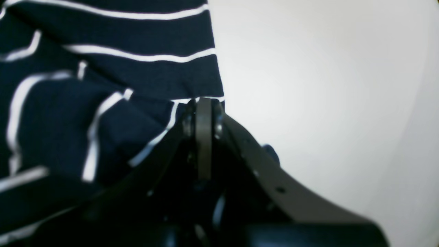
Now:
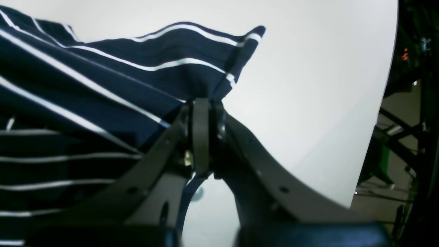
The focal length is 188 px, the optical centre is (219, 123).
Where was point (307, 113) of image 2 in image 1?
[408, 24]
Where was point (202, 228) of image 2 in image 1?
out of view
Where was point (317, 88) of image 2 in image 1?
out of view
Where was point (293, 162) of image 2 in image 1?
[407, 119]
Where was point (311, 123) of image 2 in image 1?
[418, 41]
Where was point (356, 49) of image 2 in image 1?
out of view
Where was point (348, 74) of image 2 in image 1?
out of view
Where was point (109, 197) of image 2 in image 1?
on the gripper
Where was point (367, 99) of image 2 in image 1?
out of view
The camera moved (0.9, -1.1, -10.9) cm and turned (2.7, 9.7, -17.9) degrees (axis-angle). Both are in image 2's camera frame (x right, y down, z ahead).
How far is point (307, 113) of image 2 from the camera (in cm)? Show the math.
In image 1: (408, 24)
Lens distortion: too large to triangulate
Depth ≈ 29.0 cm
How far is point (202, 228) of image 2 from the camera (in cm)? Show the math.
In image 1: out of view, so can't triangulate
Depth ≈ 23.3 cm
